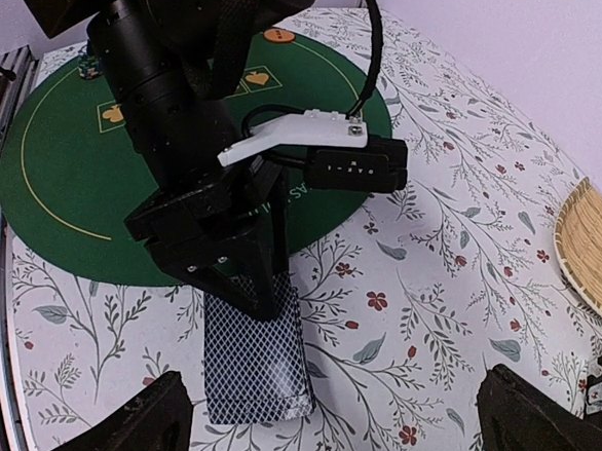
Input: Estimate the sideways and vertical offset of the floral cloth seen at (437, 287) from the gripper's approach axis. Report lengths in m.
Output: right by 0.088; down by 0.086
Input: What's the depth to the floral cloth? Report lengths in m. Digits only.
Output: 0.278
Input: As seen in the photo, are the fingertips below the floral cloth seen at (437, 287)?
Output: yes
